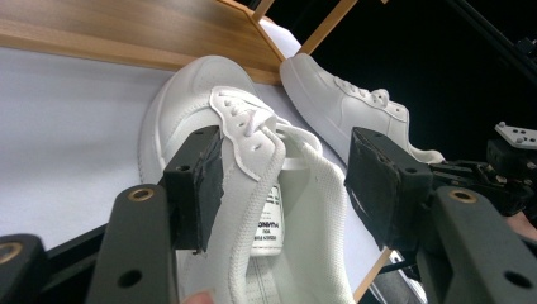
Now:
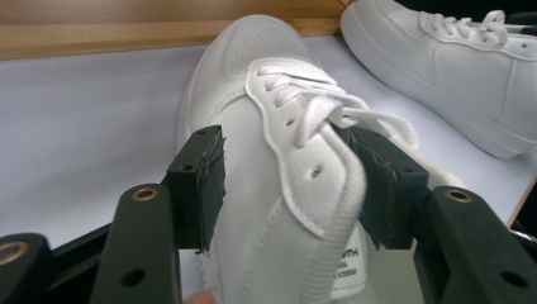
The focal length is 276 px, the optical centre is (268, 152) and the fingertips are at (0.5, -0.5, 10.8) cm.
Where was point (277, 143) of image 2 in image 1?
[232, 135]
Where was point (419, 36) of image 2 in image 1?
[333, 86]
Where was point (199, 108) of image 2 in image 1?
[169, 113]
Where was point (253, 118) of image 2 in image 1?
[214, 122]
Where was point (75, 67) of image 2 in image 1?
[55, 64]
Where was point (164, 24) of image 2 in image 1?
[138, 47]
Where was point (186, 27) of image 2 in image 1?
[157, 54]
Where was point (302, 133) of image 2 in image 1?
[249, 129]
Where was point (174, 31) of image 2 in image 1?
[146, 54]
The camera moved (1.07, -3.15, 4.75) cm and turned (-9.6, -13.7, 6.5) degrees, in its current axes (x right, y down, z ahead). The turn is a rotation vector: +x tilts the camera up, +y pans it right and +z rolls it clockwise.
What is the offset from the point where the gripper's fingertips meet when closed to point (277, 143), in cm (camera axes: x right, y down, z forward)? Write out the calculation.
Match in image 1: (232, 135)
Lens distortion: small
Without the rotation = (232, 135) rotated by (9.6, 13.7, -6.5) degrees = (294, 88)
Disparity in y = 88 - 143 = -55 px
Pixels from centre = 88 - 152 = -64 px
Depth = (focal length * move down - pixels from centre * move ahead) / disparity = (276 * (-3.15) - (-64) * 4.75) / (-55) = (-869.4 - (-304)) / (-55) = -565.4 / (-55) = 10.3 cm
Right of the camera = (x - centre x) * depth / focal length = (277 - 268) * 10.3 / 276 = 0.3 cm
Down from the camera = (y - centre y) * depth / focal length = (143 - 152) * 10.3 / 276 = -0.3 cm
From the fingertips = (right, down, depth) - fingertips = (0.3, -0.3, 10.3) - (0.5, -0.5, 10.8) = (-0.2, 0.2, -0.5) cm
Is that point where the fingertips would close? yes
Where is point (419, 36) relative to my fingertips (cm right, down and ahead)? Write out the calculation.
Match in image 1: (333, 86)
Lens distortion: too large to triangulate
Depth: about 29.1 cm
Right of the camera: about 16.1 cm
Down from the camera: about -12.4 cm
From the fingertips = (right, down, depth) - fingertips = (16.1, -12.4, 29.1) - (0.5, -0.5, 10.8) = (15.6, -11.9, 18.3) cm
Is that point where the fingertips would close? no
